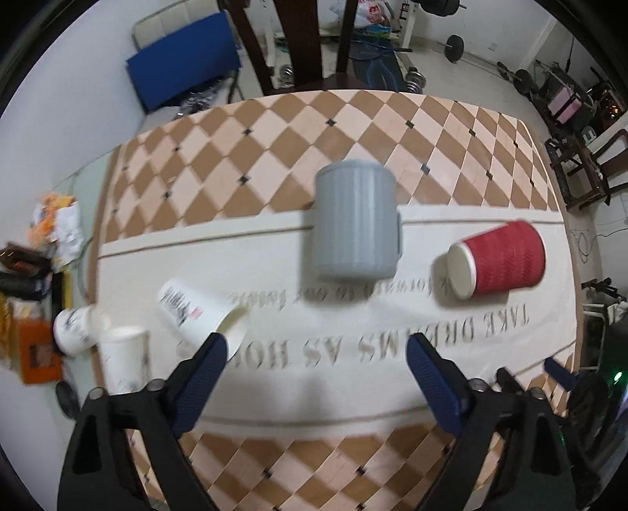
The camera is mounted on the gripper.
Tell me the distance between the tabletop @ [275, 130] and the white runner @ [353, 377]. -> My estimate is 0.331 m.
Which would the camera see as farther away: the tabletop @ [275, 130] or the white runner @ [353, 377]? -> The more distant is the tabletop.
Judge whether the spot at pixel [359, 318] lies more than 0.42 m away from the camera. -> no
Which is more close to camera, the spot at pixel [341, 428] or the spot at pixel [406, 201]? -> Should be the spot at pixel [341, 428].
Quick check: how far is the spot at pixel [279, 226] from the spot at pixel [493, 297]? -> Close to 0.287 m.
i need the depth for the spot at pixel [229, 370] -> The camera is 0.245 m from the spot at pixel [229, 370].
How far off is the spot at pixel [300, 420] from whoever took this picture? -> That's 0.234 m.
